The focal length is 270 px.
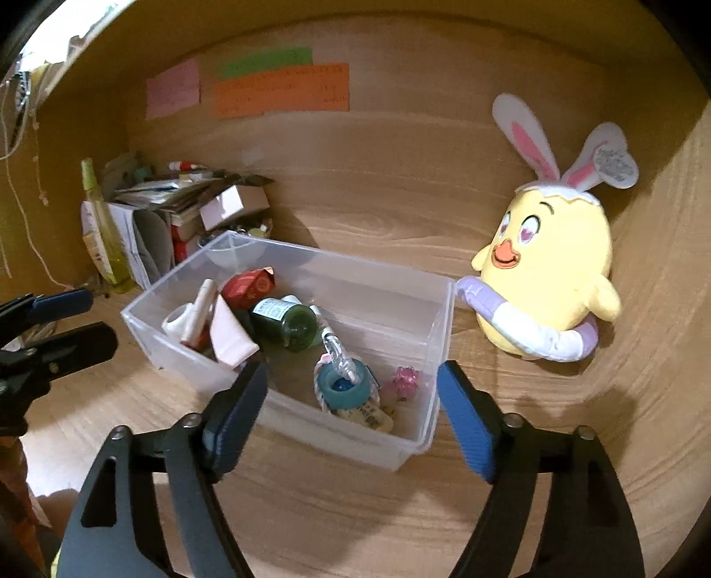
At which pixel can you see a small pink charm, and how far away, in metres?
(405, 378), 0.230 metres

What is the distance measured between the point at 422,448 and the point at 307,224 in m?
0.333

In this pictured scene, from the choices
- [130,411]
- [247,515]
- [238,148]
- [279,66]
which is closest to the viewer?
[247,515]

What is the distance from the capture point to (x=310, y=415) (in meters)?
0.133

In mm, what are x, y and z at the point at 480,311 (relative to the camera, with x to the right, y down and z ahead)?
(111, 14, 217)

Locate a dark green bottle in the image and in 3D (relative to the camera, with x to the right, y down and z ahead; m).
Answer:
(287, 322), at (-0.052, 0.022, 0.221)

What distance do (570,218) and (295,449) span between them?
0.289m

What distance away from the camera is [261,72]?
26.0cm

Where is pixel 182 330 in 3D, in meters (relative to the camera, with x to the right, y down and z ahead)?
(-0.151, 0.032, 0.213)

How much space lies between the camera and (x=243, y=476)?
15.9 cm

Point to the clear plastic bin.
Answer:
(438,311)

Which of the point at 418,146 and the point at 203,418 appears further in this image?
the point at 418,146

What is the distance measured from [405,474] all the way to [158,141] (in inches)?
23.20

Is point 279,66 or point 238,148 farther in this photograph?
point 238,148

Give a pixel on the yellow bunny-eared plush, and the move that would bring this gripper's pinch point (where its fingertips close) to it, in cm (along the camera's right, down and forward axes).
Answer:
(547, 284), offset (15.8, -4.5, 5.2)

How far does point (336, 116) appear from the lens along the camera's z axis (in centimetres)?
28.4

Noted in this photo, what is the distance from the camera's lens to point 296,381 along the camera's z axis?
23.3 cm

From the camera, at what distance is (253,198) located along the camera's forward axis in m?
0.336

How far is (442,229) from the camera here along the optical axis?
0.335 metres

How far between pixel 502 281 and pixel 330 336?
15.9cm

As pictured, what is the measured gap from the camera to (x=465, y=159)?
274mm
